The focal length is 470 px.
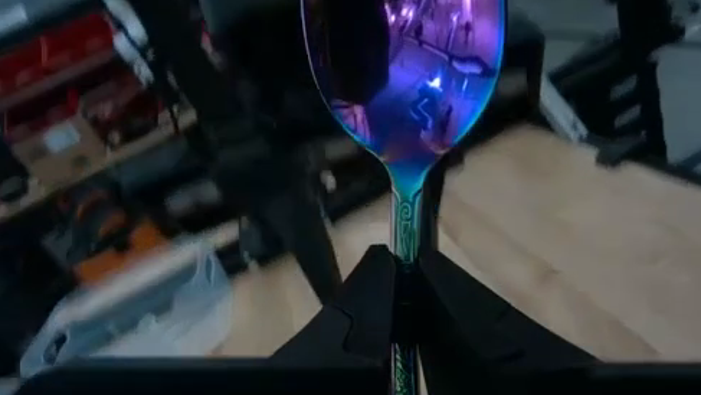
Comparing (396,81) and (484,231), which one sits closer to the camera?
(396,81)

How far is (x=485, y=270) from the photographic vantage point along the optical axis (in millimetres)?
426

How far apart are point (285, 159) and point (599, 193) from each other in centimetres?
36.9

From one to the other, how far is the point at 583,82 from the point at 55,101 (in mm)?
3824

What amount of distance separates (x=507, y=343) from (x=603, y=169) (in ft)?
1.597

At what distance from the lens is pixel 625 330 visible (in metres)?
0.315

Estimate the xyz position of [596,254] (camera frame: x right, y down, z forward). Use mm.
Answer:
(208, 48, 384)

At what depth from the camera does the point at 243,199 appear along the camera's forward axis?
7.49 inches

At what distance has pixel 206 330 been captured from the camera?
0.541m

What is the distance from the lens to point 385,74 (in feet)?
0.338

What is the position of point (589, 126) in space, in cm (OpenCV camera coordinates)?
(34.2, -10.2, 64.9)

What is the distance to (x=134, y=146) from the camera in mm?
2535

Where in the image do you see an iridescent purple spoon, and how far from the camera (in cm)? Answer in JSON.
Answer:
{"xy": [400, 45], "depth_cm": 10.0}

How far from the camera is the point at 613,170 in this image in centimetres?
46.9

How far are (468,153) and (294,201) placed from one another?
49.0cm

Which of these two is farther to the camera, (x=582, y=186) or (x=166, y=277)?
(x=166, y=277)

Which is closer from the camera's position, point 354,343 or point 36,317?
point 354,343

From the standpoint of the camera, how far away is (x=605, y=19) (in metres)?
3.227
